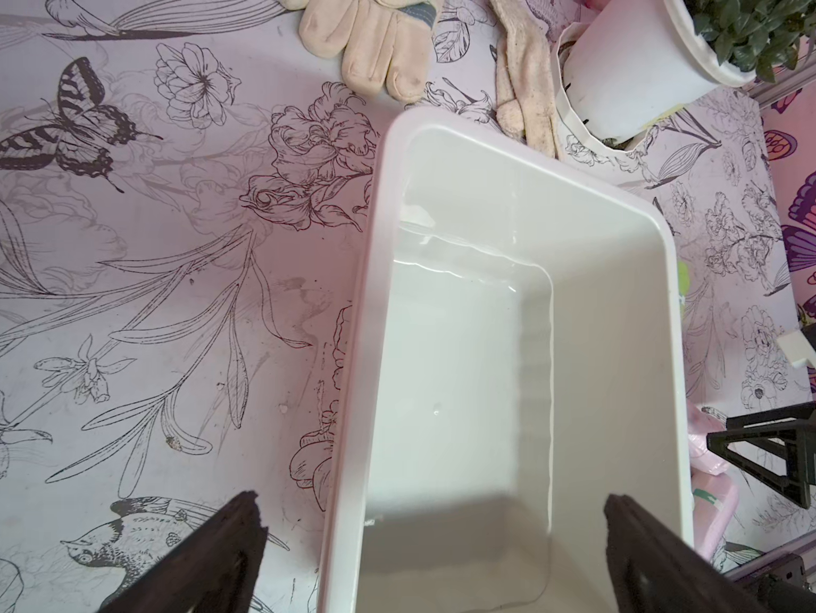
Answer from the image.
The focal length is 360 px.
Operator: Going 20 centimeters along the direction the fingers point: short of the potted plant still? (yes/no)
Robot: Yes.
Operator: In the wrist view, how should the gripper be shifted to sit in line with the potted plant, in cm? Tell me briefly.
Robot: 20.3 centimeters right and 14.1 centimeters up.
